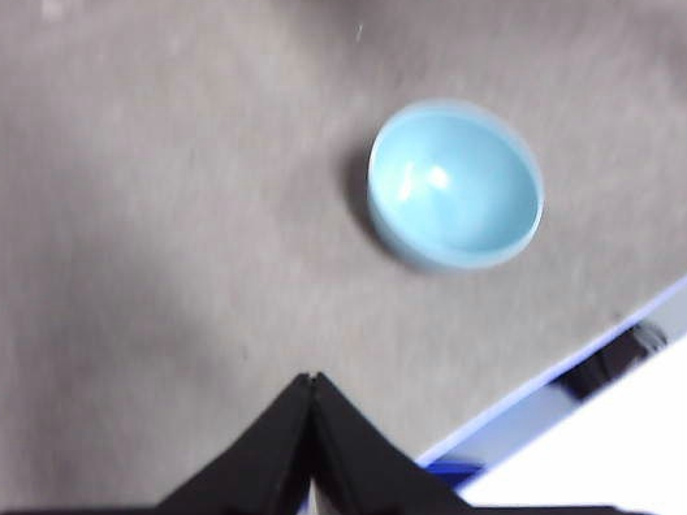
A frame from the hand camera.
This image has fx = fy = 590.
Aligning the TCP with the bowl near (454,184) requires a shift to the right.
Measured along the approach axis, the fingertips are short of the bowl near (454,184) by 0.333 m.
